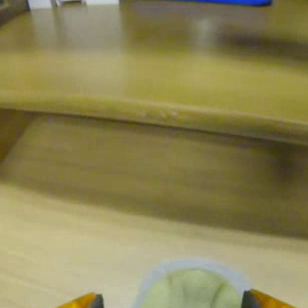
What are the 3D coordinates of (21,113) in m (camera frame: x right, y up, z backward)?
(-0.135, 0.050, -0.315)

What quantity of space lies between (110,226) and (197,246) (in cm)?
6.6

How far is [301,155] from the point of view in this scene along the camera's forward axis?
0.922 ft

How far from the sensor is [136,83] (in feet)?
0.544

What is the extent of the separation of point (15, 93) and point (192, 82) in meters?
0.097

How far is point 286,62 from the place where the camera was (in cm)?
18.0

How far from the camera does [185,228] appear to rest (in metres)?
0.230

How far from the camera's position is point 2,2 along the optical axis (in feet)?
0.940

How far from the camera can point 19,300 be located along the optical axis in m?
0.191

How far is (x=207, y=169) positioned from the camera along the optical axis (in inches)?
10.82

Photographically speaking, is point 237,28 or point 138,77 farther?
point 237,28

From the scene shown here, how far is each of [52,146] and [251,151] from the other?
0.615ft

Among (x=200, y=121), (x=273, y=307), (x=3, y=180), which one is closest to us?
(x=273, y=307)

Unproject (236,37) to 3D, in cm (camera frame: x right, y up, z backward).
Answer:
(5.6, 9.4, -21.2)

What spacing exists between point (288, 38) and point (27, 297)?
0.279 m

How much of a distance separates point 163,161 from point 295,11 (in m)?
0.212

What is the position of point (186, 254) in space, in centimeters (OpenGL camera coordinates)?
(2.1, -7.8, -21.3)

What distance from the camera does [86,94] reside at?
0.161 m

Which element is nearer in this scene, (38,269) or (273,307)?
(273,307)

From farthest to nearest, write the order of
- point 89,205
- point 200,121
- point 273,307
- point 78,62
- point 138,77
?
point 89,205, point 78,62, point 138,77, point 200,121, point 273,307

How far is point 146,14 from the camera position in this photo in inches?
10.23

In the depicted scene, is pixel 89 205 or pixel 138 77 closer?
pixel 138 77

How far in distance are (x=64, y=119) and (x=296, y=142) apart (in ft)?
0.847
